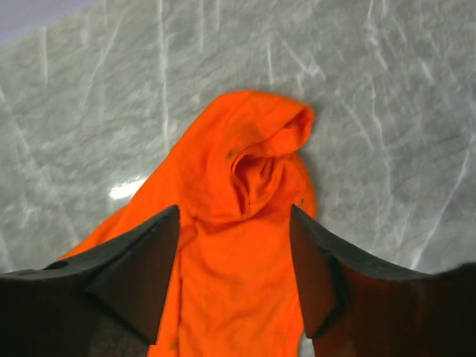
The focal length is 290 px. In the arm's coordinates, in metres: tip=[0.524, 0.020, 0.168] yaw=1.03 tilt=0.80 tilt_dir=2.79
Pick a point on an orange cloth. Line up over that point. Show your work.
Orange cloth: at (233, 175)
Where the gripper would land: (266, 184)
Offset right in the image ≈ -0.028 m
Offset up in the image ≈ 0.009 m
Image right, in the arm's axes = (cos(yaw), sin(yaw)) = (cos(1.03), sin(1.03)) = (0.515, 0.857)
Image up, in the arm's axes = (-sin(yaw), cos(yaw)) = (-0.857, 0.515)
Move = offset right * image right + offset up * image up = -0.028 * (0.515, 0.857) + 0.009 * (-0.857, 0.515) = (-0.022, -0.019) m
Goal = tip + move = (0.524, 0.020) + (-0.022, -0.019) = (0.502, 0.001) m
Length of the move = sqrt((-0.022)^2 + (-0.019)^2) = 0.029 m
Lined up before the move (within 0.02 m)? 0.029 >= 0.02, so no
